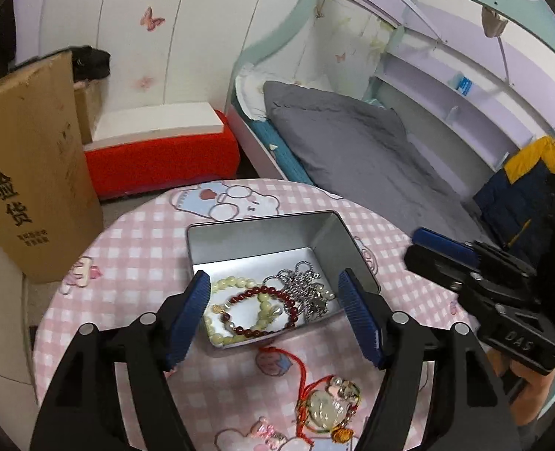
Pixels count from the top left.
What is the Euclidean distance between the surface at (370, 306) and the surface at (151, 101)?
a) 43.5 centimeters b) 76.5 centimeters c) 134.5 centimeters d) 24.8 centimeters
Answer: c)
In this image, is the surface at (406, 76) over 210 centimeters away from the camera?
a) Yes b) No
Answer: b)
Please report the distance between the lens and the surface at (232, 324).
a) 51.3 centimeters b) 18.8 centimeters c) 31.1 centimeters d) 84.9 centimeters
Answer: b)
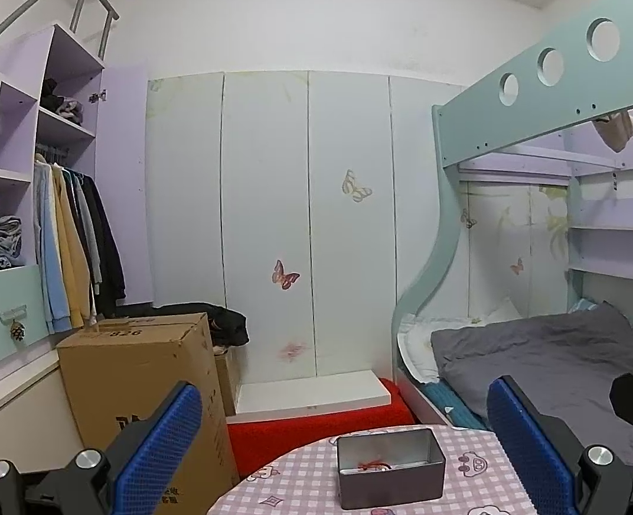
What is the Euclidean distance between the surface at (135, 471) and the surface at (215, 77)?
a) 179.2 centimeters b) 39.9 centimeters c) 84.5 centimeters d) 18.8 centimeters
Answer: a)
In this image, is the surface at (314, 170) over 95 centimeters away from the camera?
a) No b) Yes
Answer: b)
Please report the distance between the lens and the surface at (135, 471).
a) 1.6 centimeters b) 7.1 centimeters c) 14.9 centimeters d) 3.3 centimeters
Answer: b)
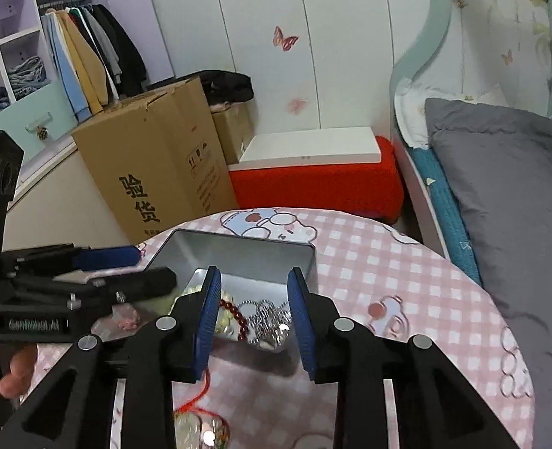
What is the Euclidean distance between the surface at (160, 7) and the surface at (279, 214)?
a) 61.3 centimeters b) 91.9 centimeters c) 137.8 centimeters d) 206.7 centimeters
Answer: c)
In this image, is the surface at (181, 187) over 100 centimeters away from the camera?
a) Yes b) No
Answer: b)
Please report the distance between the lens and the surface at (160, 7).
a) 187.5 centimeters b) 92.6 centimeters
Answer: b)
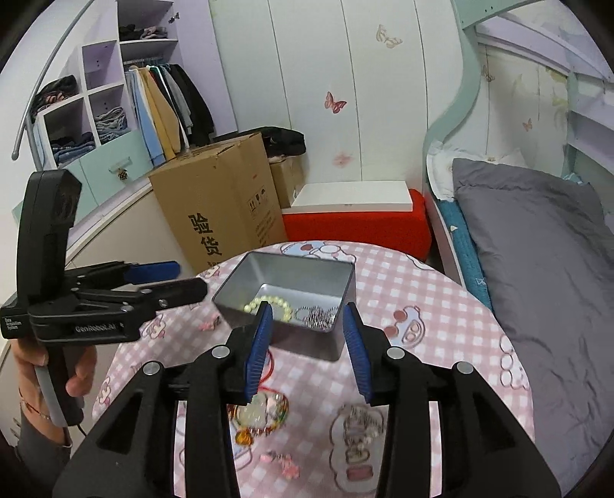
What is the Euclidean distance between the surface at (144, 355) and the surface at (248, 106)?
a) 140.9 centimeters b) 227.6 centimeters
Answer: a)
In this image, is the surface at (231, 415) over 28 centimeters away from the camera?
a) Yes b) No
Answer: b)
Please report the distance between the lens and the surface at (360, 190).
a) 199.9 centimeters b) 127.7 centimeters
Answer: b)
